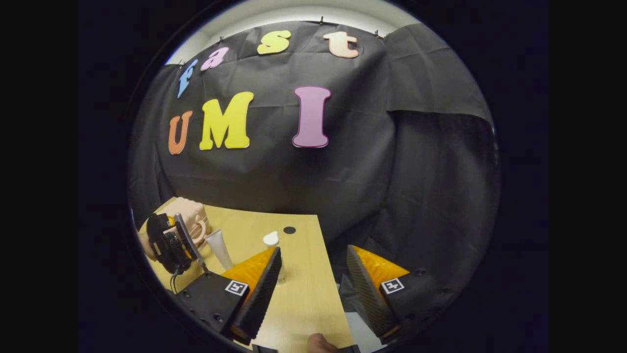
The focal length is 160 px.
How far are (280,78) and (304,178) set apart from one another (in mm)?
577

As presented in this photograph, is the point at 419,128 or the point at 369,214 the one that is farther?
the point at 369,214

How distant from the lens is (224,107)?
58.8cm

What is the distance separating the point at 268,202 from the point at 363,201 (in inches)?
19.35

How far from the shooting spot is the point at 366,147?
2.353ft

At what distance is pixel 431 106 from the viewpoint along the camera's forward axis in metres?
0.434

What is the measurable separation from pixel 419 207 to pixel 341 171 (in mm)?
429

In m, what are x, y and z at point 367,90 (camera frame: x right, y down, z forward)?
(0.265, -0.517, 0.639)

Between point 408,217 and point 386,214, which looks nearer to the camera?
point 408,217

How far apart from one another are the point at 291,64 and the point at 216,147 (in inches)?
24.01

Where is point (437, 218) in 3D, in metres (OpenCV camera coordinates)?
(0.509, 0.188, 0.477)

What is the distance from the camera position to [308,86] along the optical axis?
58.1cm

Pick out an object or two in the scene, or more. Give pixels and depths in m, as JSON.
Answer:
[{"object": "table", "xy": [303, 294], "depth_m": 0.316}, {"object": "pump bottle", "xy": [270, 239], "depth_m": 0.303}, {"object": "tube", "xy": [219, 247], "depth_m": 0.304}]

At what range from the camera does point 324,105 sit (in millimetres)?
606

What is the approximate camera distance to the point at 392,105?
0.653 meters

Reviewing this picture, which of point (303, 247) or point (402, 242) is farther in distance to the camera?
point (402, 242)

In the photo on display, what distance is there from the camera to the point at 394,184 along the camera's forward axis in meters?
0.740

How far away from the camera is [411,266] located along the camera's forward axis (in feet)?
1.788
